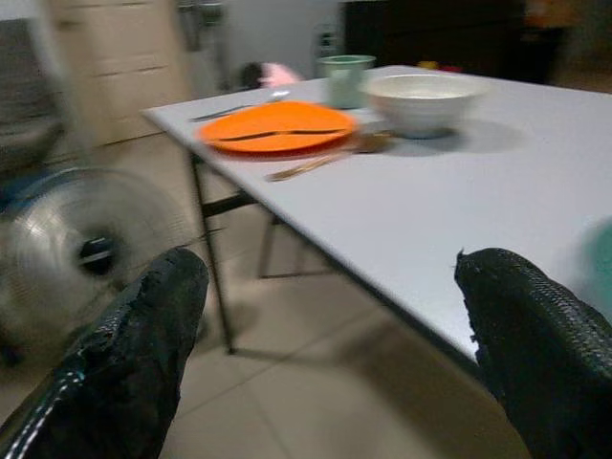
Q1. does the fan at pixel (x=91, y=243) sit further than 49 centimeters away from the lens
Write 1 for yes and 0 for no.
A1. 1

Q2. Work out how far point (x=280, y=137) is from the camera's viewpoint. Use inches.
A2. Maybe 21.4 inches.

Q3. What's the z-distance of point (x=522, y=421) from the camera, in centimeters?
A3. 7.4 centimeters from the camera.

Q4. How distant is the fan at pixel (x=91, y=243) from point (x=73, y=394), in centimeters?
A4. roughly 100.9 centimeters

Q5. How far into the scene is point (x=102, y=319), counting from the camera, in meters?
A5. Depth: 0.066 meters.

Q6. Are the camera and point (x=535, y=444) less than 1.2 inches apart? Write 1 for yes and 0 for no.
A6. 0

